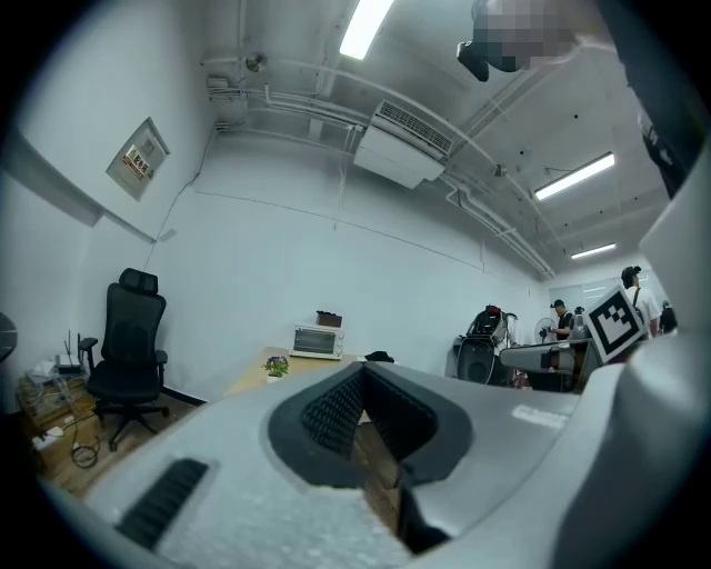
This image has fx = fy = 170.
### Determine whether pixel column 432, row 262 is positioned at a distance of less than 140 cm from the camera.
no

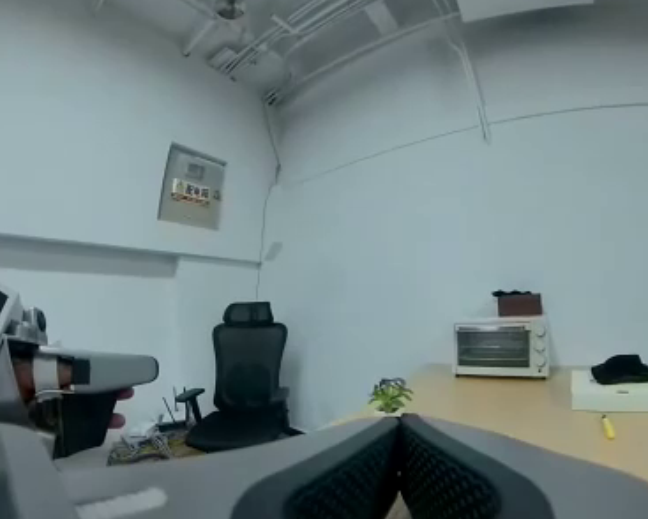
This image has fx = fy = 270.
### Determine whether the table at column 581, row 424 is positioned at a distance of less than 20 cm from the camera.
no

